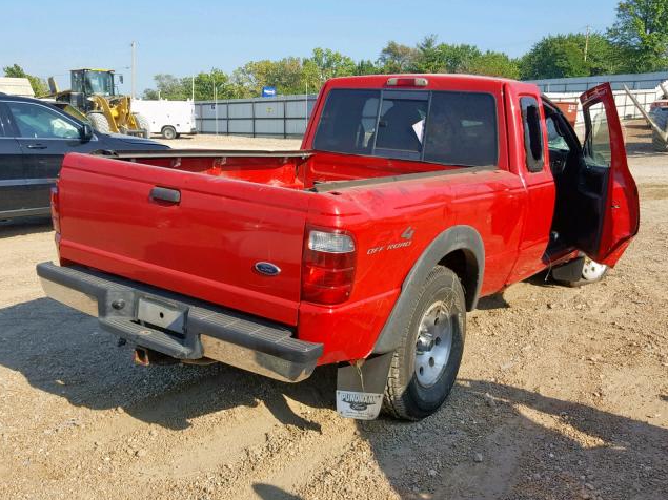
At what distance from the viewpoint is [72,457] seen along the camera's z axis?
132 inches

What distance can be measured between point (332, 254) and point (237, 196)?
557 mm

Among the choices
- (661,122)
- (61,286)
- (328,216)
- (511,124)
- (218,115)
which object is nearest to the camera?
(328,216)

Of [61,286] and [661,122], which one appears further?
[661,122]

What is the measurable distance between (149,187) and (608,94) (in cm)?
383

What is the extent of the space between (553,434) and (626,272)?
4.06 m

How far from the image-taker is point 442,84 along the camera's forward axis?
4.95 metres

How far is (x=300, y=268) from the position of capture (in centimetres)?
288

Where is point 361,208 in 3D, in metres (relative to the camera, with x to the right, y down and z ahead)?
(0.13, -0.19, 2.96)

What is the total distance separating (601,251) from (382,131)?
2.09m

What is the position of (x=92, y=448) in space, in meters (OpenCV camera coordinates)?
(-1.30, 1.07, 3.45)

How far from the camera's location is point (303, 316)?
9.52ft

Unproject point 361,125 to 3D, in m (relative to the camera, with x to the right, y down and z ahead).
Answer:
(0.23, -1.04, 5.36)

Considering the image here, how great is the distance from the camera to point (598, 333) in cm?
536

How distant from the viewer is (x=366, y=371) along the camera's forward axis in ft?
11.0

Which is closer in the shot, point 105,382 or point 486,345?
point 105,382

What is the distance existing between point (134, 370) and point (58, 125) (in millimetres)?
5536

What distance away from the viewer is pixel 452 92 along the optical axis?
4891 mm

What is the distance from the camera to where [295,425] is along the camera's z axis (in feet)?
12.4

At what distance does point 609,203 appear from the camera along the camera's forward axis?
5209 millimetres

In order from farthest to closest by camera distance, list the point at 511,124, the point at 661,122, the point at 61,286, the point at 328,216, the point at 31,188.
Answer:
the point at 661,122, the point at 31,188, the point at 511,124, the point at 61,286, the point at 328,216

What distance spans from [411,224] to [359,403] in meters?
0.97

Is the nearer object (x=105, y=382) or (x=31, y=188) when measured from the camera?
(x=105, y=382)
